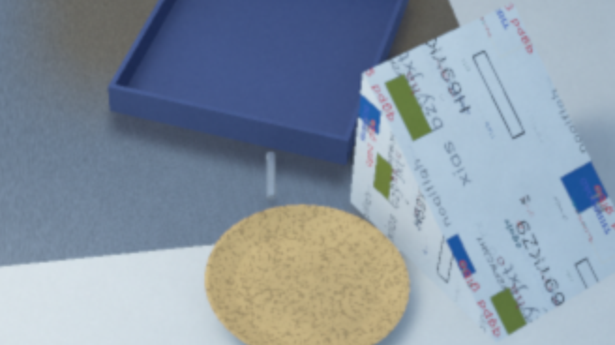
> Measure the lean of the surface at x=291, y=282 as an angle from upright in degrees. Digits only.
90
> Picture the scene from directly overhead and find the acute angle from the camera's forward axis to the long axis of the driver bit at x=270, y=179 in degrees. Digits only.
4
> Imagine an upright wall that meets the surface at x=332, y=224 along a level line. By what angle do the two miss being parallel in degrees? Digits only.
67
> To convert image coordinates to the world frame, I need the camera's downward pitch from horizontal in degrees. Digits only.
45
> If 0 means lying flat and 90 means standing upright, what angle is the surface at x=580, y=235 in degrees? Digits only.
39
